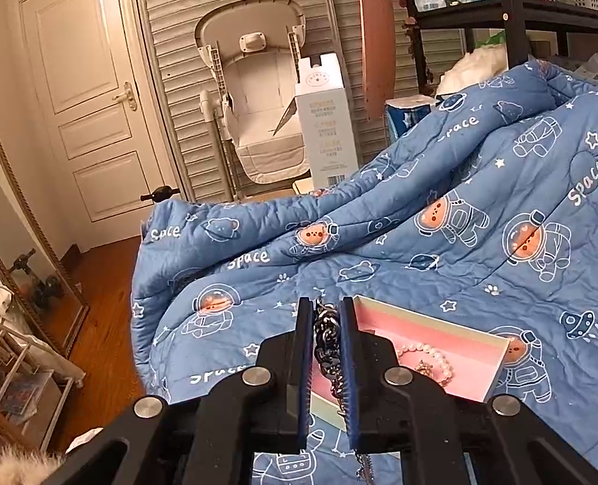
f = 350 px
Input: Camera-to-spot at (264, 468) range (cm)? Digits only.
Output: 29.4
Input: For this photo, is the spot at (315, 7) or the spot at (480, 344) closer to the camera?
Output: spot at (480, 344)
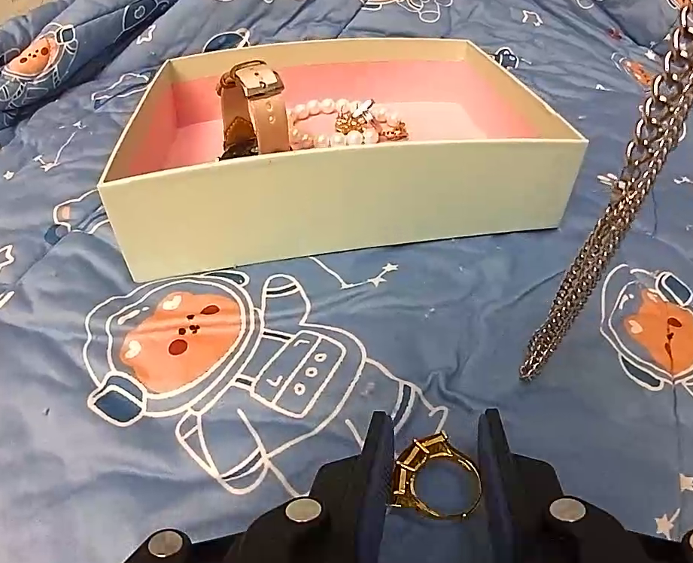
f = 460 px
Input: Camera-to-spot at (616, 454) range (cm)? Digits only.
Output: 12.5
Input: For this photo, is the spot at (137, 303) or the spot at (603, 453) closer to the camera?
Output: spot at (603, 453)
